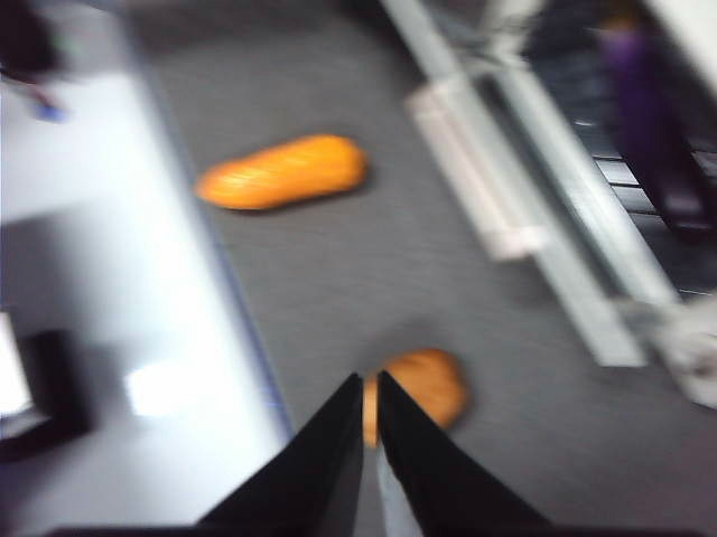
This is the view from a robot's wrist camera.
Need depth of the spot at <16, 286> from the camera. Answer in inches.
15.9 inches
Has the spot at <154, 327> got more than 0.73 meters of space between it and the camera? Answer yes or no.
no
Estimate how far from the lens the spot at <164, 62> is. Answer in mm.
484 millimeters
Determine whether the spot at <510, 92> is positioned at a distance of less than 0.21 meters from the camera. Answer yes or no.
no
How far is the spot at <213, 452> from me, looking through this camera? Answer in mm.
380 millimeters
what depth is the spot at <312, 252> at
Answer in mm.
437 millimeters
